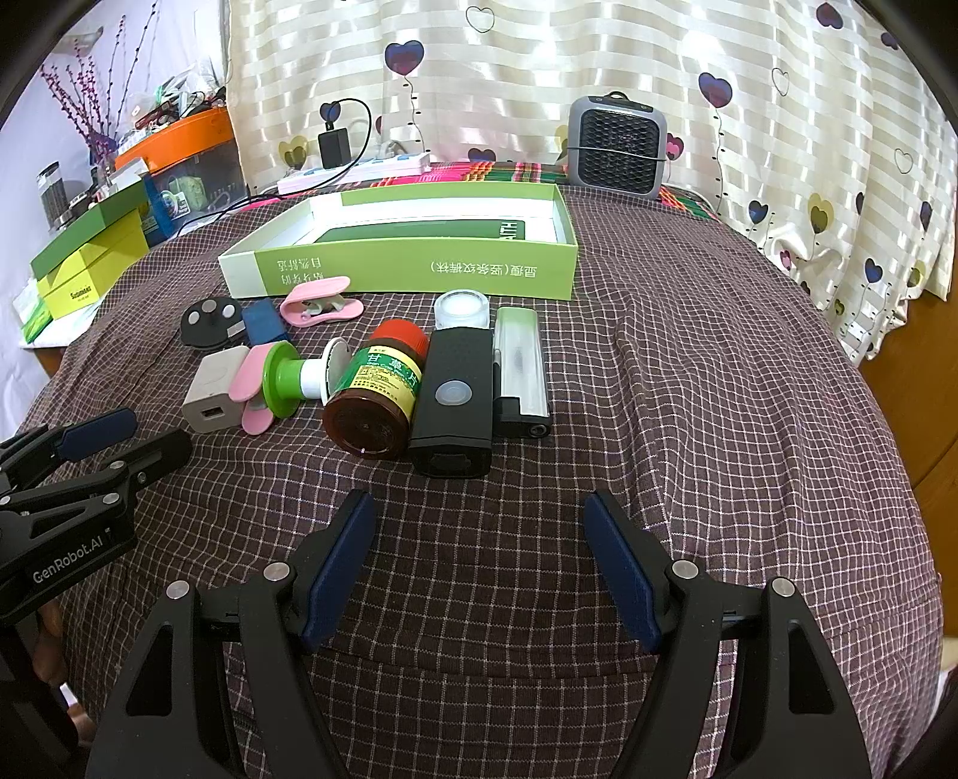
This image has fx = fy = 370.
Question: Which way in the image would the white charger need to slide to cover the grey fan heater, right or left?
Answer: right

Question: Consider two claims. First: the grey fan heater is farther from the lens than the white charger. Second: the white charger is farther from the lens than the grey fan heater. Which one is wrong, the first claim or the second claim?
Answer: the second claim

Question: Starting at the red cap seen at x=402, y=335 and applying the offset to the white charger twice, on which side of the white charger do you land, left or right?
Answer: left

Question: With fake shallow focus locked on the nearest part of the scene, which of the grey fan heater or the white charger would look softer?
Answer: the grey fan heater

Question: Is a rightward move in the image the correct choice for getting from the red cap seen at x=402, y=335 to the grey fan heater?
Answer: yes

